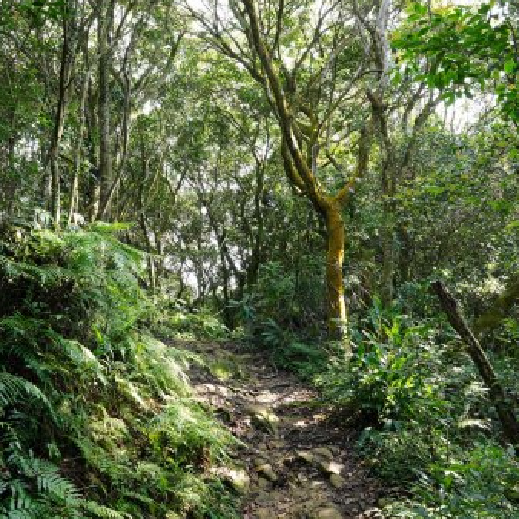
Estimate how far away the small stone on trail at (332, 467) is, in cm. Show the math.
Endpoints: (317, 465), (344, 467)
Actual span ≈ 29.9 cm
Span in pixels = √((344 - 317)² + (467 - 465)²) = 27 px
Focal length ≈ 500 px
Distance from the camera = focal length × actual span / span in pixels = 500 × 29.9 / 27 = 553.7 cm
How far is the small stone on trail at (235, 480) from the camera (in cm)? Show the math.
Endpoints: (219, 468), (249, 490)
Actual span ≈ 37.8 cm
Span in pixels = √((249 - 219)² + (490 - 468)²) = 37 px
Distance from the camera = focal length × actual span / span in pixels = 500 × 37.8 / 37 = 510.8 cm
